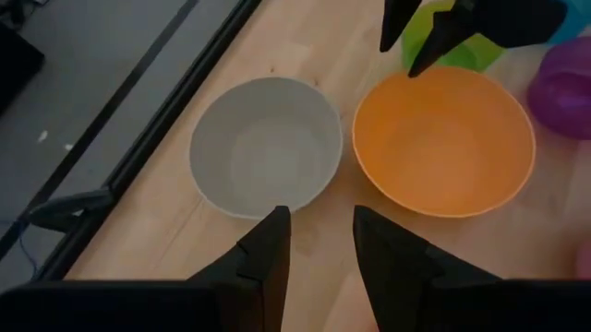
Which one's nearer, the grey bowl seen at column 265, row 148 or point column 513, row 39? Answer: Point column 513, row 39.
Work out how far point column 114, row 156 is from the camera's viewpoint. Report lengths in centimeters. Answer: 145.4 cm.
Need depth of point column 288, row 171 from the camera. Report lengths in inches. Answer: 14.4 in.
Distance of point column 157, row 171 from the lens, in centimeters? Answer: 39.9 cm.
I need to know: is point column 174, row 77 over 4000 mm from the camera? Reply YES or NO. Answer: NO.
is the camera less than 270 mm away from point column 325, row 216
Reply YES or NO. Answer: NO.
